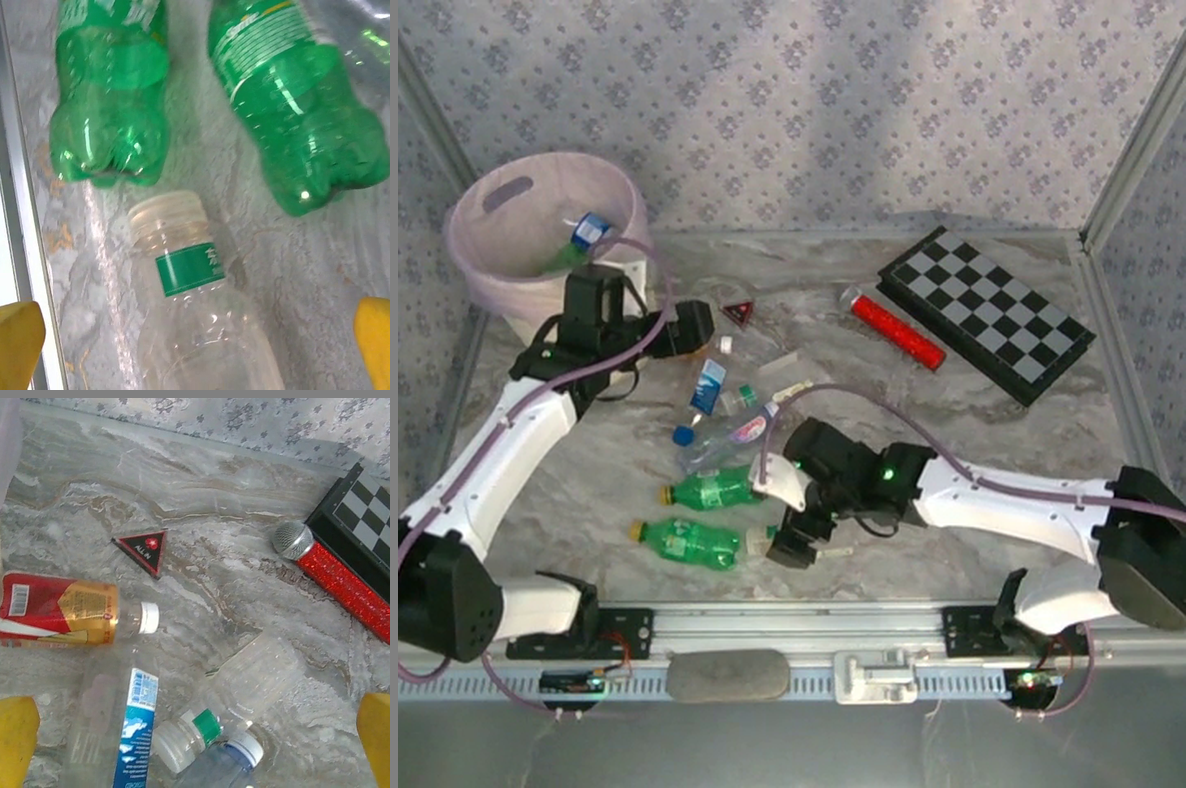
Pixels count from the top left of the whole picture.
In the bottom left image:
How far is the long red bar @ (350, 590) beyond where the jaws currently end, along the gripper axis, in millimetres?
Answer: 322
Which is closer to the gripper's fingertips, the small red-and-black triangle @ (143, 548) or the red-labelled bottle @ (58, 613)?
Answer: red-labelled bottle
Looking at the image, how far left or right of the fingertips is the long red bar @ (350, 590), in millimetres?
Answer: right: 209
